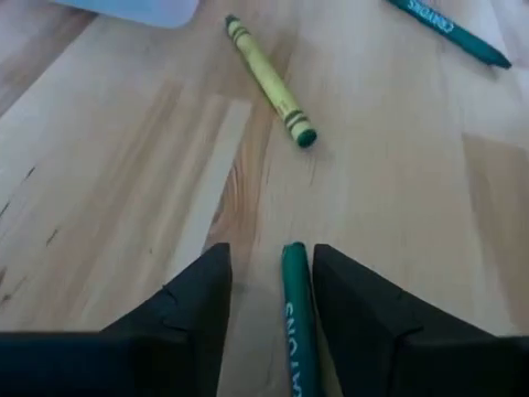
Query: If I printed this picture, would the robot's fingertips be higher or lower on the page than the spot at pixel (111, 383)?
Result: Higher.
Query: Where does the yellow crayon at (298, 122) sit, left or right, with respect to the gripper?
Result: right
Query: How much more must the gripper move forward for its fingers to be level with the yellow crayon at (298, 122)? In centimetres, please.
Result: 5.1
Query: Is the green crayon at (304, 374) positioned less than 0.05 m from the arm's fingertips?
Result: Yes.
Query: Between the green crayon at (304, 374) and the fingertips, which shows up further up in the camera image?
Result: The fingertips.
